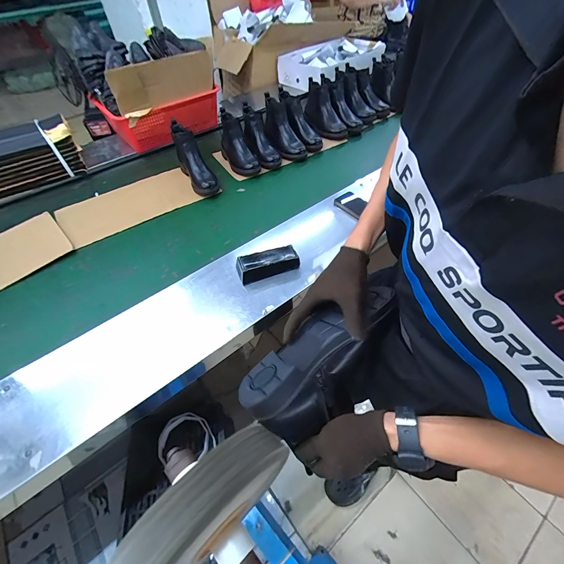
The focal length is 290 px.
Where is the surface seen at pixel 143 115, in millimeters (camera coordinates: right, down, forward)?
(-501, -604, 1055)

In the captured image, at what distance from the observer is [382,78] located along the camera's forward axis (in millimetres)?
1321

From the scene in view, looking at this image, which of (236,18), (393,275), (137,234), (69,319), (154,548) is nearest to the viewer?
(154,548)

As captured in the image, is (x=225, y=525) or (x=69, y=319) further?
(x=69, y=319)

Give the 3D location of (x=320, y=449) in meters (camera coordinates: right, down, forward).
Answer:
(0.051, 0.224, 0.390)

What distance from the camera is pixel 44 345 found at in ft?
2.28

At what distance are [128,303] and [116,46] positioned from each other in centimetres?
91.0

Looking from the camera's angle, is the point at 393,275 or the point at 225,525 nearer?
the point at 225,525

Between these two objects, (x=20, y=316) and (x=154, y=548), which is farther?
(x=20, y=316)

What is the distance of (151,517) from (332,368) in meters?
0.27

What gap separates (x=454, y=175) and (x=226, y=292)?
584 millimetres

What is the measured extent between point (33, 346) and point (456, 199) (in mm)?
879

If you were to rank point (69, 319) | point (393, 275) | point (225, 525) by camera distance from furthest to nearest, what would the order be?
1. point (69, 319)
2. point (393, 275)
3. point (225, 525)

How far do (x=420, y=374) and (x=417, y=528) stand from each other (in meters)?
1.01

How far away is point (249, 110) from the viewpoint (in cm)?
108.5

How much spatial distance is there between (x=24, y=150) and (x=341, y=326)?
1146 millimetres

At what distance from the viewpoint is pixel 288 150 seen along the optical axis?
3.647ft

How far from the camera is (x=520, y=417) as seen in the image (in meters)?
0.23

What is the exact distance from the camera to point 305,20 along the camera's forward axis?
55.89 inches

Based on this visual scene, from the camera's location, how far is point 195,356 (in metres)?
0.61

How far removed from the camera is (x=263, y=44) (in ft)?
4.48

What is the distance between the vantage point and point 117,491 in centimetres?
106.6

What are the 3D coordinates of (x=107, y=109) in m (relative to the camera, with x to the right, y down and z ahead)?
(-0.616, -0.612, 1.032)
